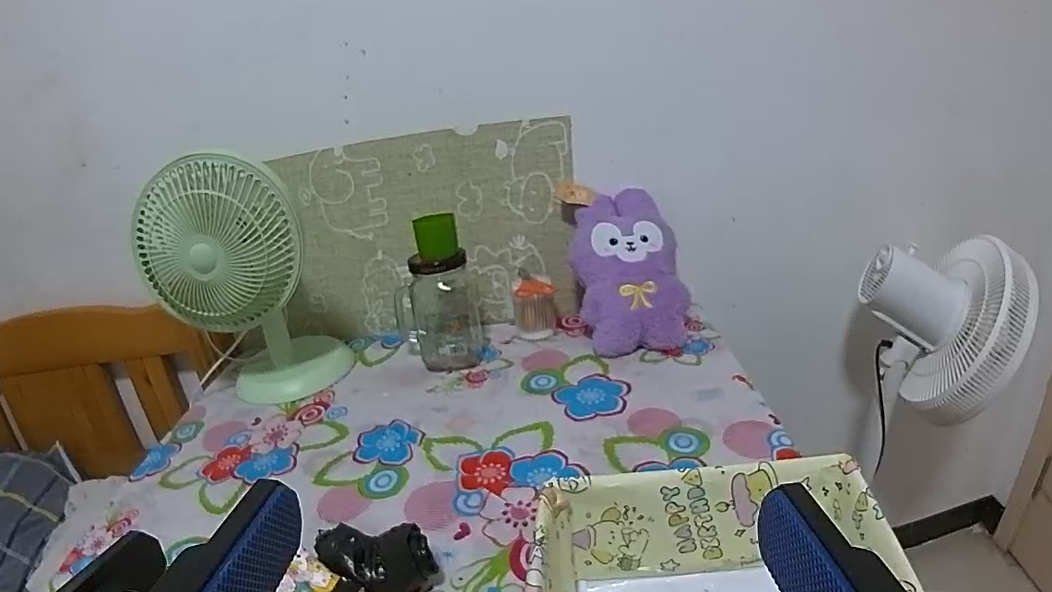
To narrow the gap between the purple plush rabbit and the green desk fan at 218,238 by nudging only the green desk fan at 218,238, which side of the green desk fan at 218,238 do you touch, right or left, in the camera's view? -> Left
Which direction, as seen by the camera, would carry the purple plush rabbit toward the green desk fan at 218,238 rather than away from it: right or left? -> Left
